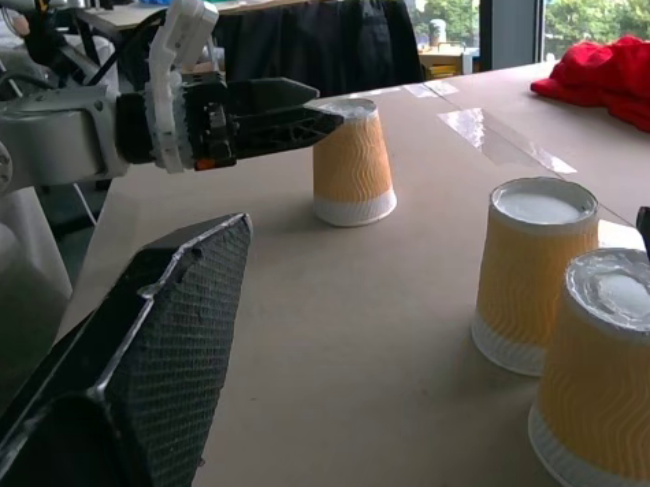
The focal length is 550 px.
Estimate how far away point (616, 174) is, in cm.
48.5
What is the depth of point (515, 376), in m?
0.278
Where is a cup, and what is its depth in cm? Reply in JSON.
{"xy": [542, 223], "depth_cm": 25.6}
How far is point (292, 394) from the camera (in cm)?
27.8
